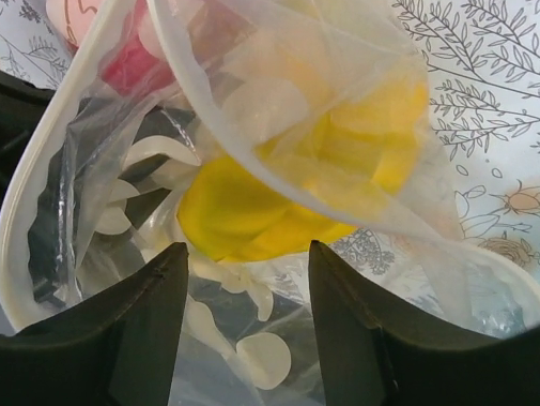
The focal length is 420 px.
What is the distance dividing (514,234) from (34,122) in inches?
9.13

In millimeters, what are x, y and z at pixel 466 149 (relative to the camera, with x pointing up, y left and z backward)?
(26, -96, -208)

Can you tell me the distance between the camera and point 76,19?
152mm

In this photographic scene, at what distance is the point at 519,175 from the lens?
8.12 inches

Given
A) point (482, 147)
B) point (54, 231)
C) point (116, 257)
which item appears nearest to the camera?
point (54, 231)

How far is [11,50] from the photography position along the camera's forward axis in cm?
27.8

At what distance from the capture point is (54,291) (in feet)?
0.523

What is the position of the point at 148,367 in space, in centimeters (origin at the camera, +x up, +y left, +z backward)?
(-3.6, 2.7, -9.2)

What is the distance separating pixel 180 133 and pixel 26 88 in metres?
0.064

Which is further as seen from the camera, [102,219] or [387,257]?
[387,257]

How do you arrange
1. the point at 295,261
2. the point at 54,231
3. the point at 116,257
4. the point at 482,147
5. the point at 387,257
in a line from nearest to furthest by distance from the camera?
the point at 54,231, the point at 116,257, the point at 482,147, the point at 387,257, the point at 295,261

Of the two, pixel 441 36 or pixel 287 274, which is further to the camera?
pixel 287 274

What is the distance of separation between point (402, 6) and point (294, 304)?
218 mm

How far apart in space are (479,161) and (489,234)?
0.046 meters

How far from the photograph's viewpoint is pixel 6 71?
11.45 inches

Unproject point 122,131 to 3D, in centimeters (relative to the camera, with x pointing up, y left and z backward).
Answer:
(2.8, 5.8, -16.3)

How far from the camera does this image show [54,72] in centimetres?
27.6

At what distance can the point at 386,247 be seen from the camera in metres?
0.262

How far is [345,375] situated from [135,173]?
12.5cm

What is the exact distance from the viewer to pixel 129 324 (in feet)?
0.262

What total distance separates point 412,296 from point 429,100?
0.136 meters

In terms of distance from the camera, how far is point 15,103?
0.147 m

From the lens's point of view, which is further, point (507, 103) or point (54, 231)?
point (507, 103)
